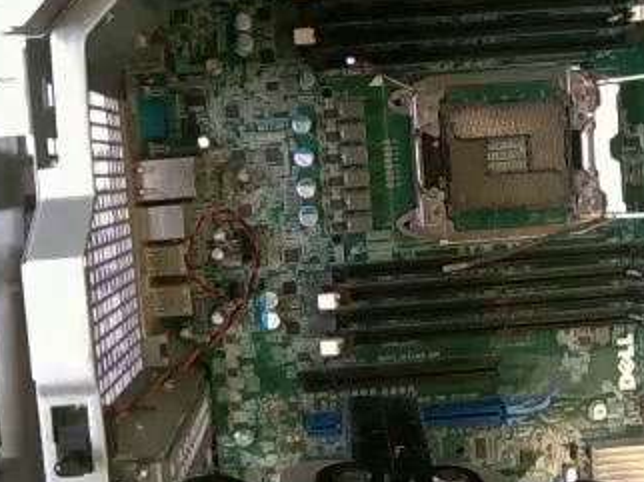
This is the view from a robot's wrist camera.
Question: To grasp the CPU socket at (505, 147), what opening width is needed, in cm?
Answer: 7.9 centimeters.

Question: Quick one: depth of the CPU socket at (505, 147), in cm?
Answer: 35.5 centimeters.

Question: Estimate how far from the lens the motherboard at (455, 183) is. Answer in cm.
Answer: 35.5 centimeters.

